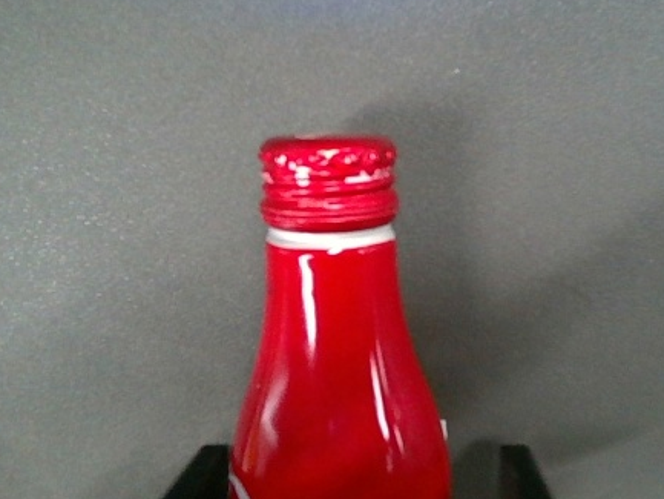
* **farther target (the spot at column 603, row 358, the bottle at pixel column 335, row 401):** The spot at column 603, row 358.
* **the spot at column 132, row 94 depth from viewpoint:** 6 inches.
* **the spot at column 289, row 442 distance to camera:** 4 inches.
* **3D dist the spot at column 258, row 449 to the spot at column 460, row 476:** 3 inches.
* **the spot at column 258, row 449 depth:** 5 inches.
